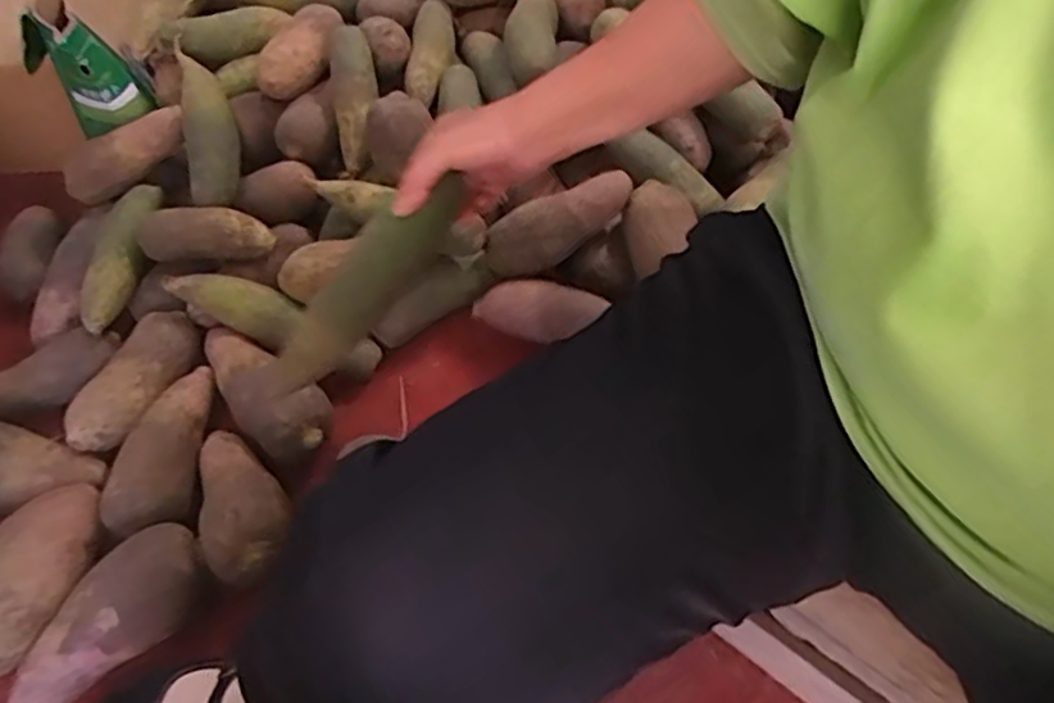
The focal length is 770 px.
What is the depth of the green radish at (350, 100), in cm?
87.8
